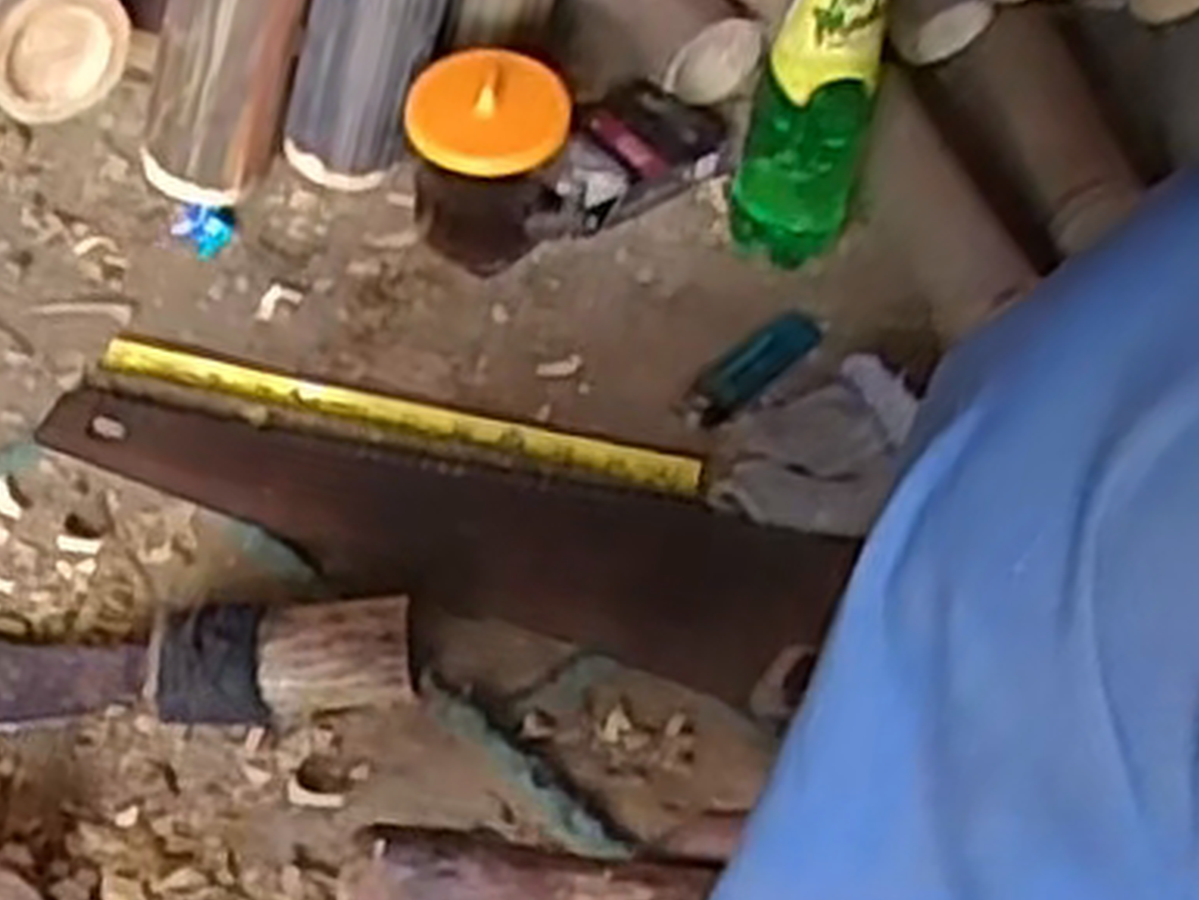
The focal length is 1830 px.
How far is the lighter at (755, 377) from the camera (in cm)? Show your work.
Edge pixels: (694, 418), (817, 319)
Physical size ~ 7.7 cm
Size in the image = sqrt((817 - 694)**2 + (418 - 319)**2) = 158 px
Distance = focal length * physical size / size in the image = 1830 * 7.7 / 158 = 89.2 cm
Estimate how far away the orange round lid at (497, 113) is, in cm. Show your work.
Edge pixels: (401, 114), (571, 114)
Physical size ~ 8.3 cm
Size in the image = 571 - 401 = 170 px
Distance = focal length * physical size / size in the image = 1830 * 8.3 / 170 = 89.3 cm
